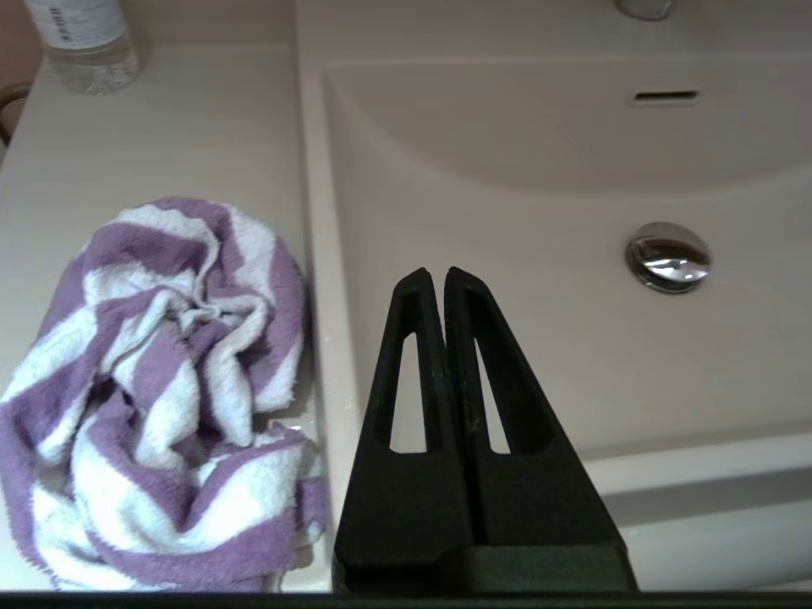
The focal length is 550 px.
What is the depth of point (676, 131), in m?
0.47
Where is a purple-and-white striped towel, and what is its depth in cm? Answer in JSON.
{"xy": [165, 500], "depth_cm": 21.5}
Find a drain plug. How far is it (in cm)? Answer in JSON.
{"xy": [669, 259], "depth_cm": 44.2}
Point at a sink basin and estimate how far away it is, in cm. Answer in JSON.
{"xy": [725, 121], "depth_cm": 47.4}
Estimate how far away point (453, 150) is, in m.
0.46
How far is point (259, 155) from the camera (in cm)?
42.5
